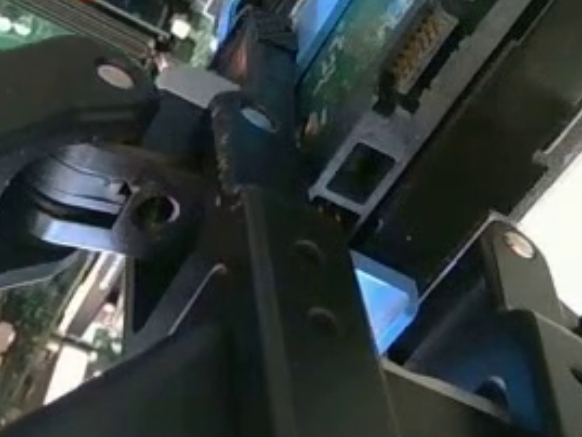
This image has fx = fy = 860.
Estimate how far from the lens the spot at 143,3 is.
[A] 76.4 cm [B] 15.8 cm [C] 34.8 cm

[C] 34.8 cm

Of the two, the spot at 78,9 and the spot at 133,286, which one is farther back?
[A] the spot at 133,286 [B] the spot at 78,9

[B] the spot at 78,9

What's the camera depth reading for the spot at 87,239?
[A] 10.7 cm [B] 5.1 cm

[A] 10.7 cm

Report the point-to-point distance between the spot at 513,349 and the spot at 78,9.
[A] 13.8 cm [B] 30.0 cm

[B] 30.0 cm

Tell me how far into the scene the spot at 386,117 sits, measured from the camera.
[A] 12.2 cm [B] 6.8 cm

[A] 12.2 cm

Checking: how far is the spot at 53,65 from my camera right now?
[A] 10.4 cm [B] 22.9 cm

[A] 10.4 cm

Based on this photo, what's the distance between the spot at 386,117 and the spot at 143,3?
[A] 24.9 cm [B] 11.8 cm

[A] 24.9 cm

At what distance from the camera does the spot at 513,349 appear?
[A] 5.6 cm [B] 9.9 cm

[B] 9.9 cm

